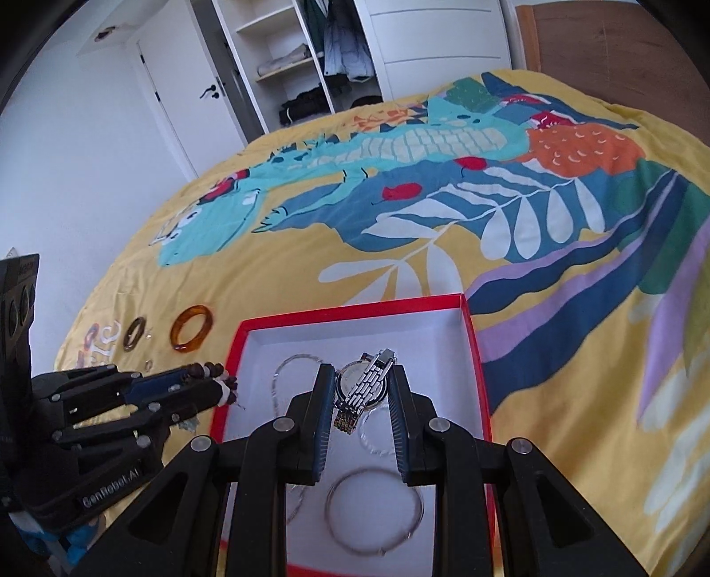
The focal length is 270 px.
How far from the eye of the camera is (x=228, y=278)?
14.50 inches

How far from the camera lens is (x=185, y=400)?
0.398ft

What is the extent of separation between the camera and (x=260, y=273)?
0.349m

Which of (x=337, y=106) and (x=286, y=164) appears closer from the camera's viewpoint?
(x=286, y=164)

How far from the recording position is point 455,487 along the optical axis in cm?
5.0

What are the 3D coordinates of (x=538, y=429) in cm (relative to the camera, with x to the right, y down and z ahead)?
(12.3, 8.8, 14.8)

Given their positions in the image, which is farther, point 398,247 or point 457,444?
point 398,247

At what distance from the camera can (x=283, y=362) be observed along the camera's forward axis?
25.1 centimetres

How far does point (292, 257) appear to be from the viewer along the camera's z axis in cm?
34.7

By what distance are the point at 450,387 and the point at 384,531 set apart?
0.391ft

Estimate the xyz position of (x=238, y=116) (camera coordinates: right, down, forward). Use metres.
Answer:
(-0.823, -1.253, 1.381)

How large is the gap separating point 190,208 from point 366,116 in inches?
25.91

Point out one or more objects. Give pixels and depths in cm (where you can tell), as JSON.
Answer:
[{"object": "silver watch", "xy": [364, 386], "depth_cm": 11.3}, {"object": "door", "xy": [187, 111], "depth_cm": 137.2}, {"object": "larger silver bangle", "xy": [375, 511]}]

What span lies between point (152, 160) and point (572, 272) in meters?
2.604

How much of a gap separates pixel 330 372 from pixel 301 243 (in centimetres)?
28.5

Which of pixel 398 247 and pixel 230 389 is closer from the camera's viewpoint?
pixel 230 389

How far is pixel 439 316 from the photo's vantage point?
22.0 centimetres

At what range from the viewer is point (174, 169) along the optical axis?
1.793m
